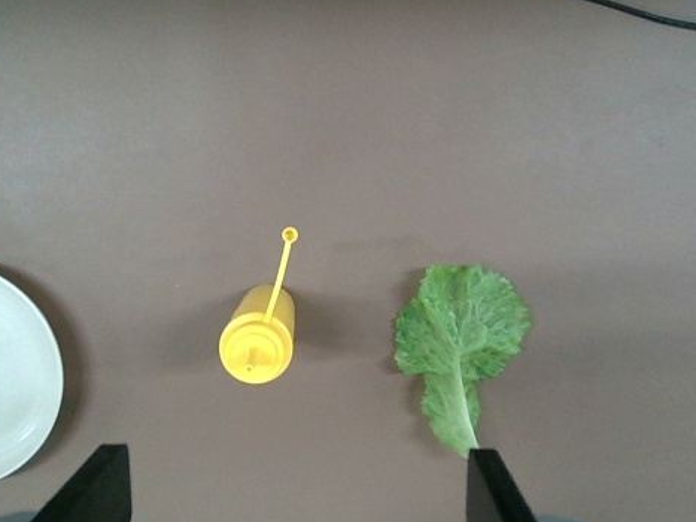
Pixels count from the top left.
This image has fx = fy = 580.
Q: What depth would a depth sensor at the camera report for the spot at (55, 473), in m? Digits only.
A: 0.517
Q: how far is the spot at (55, 473) from the spot at (534, 179) in real life
Give it in m. Digits only.
A: 0.506
Q: Has the spot at (534, 179) got more than 1 m of space between it and the camera?
A: No
Q: Camera-to-spot at (222, 27) range, in m? Digits only.
A: 0.486
Q: In this picture, how far from the camera is the spot at (415, 467), in m? Digits only.
A: 0.538
